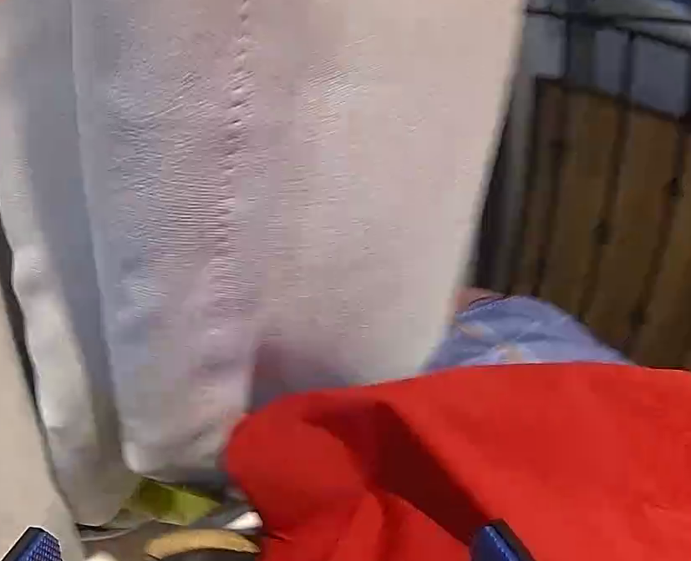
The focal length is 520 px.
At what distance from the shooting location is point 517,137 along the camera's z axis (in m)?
1.013

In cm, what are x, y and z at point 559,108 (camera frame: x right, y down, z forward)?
(41.8, -34.4, 90.3)

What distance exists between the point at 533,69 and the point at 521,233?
0.363 metres

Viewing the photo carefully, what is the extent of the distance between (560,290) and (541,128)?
341mm

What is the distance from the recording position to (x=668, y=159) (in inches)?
30.49

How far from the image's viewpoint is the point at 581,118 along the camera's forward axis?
87.5 cm

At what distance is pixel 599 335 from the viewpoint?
1.003 m

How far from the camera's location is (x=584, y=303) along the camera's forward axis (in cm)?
101.2

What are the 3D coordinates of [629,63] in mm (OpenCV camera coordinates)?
(508, -404, 754)

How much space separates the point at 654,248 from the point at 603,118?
0.255m

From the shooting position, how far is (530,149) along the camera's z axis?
1007mm

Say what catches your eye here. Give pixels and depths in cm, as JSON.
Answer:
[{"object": "wooden panel", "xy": [643, 227], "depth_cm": 86.2}]

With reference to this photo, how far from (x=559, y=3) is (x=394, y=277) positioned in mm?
818

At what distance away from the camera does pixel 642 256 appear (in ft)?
2.897

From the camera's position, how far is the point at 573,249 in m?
0.996
